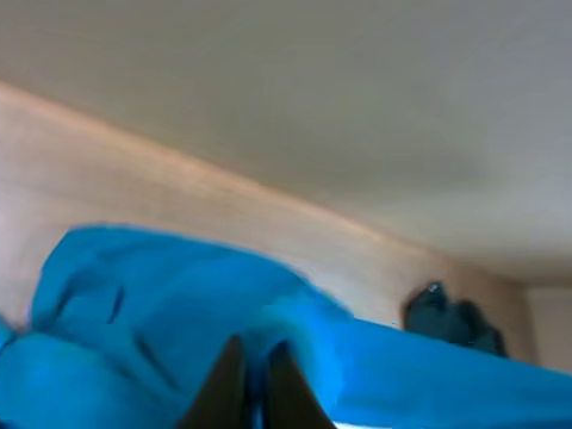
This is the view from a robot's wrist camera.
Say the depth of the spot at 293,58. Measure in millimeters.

332 mm

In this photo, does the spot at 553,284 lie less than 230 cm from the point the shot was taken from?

Yes

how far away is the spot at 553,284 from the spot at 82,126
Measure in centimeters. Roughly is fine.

106 cm

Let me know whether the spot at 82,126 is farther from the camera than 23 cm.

Yes

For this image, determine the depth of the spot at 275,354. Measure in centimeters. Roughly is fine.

8 cm

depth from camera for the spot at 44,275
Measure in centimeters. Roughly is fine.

36 cm

